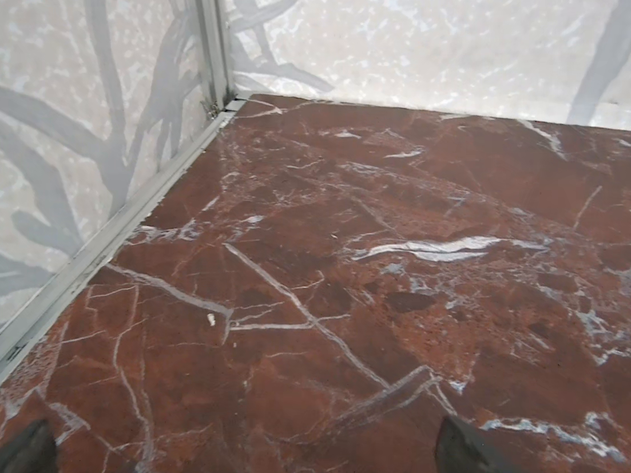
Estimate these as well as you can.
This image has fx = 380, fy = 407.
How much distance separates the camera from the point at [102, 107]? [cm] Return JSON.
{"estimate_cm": 33.0}
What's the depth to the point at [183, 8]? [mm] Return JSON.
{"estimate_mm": 410}
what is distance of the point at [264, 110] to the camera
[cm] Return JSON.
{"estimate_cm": 42.6}
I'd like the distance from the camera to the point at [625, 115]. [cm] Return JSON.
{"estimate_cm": 41.6}
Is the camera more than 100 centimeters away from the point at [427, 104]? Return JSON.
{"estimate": false}
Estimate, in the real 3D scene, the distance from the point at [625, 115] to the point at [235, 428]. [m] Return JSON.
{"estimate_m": 0.439}
